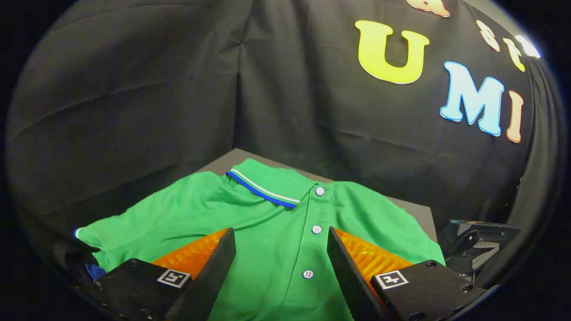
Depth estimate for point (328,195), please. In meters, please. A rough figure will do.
I'd say 0.21m.
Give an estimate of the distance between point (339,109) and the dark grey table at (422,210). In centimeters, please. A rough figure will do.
Looks like 60cm.
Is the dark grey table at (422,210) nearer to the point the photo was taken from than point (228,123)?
yep
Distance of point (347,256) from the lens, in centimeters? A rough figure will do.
I'd say 10cm.
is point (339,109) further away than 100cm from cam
nope
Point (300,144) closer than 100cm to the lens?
yep
